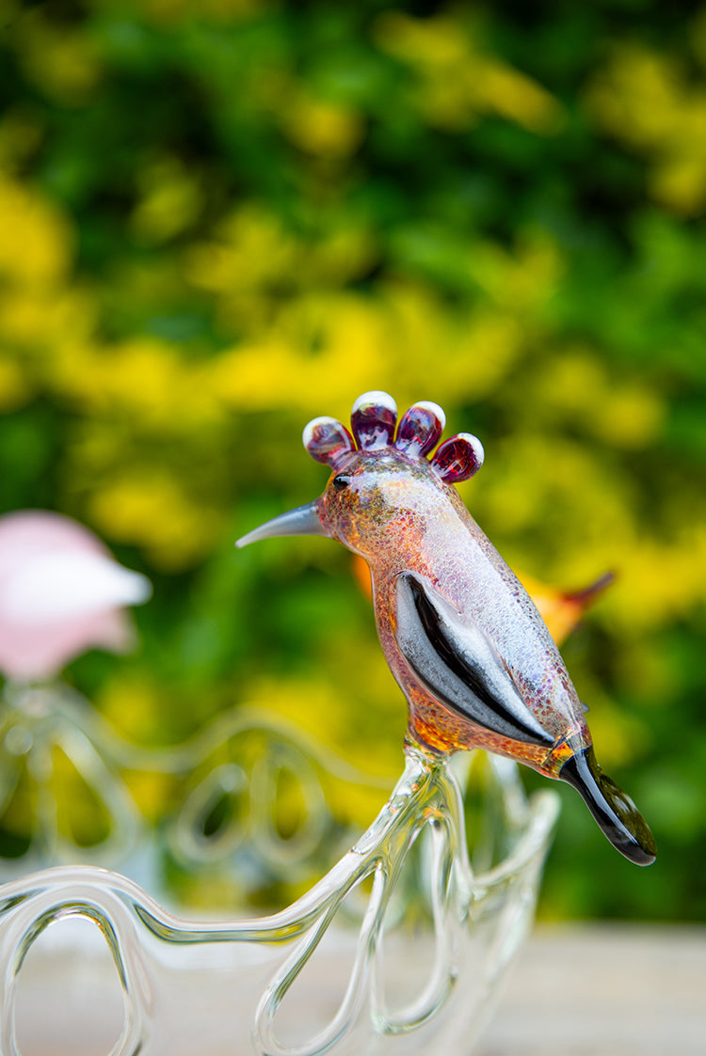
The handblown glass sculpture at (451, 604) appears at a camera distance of 0.208 meters.
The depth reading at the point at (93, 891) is 0.200 meters.
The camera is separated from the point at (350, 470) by 0.221 meters.
